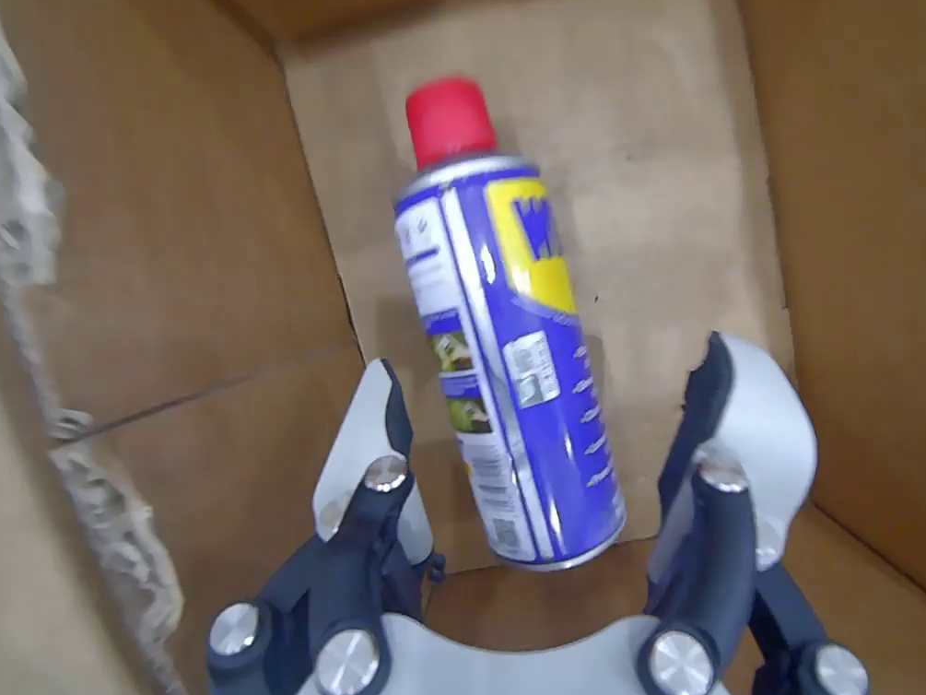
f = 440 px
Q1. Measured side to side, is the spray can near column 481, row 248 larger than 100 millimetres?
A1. no

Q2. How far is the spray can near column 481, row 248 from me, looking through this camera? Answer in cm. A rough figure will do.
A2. 15 centimetres

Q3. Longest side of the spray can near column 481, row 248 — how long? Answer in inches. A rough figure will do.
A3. 7 inches

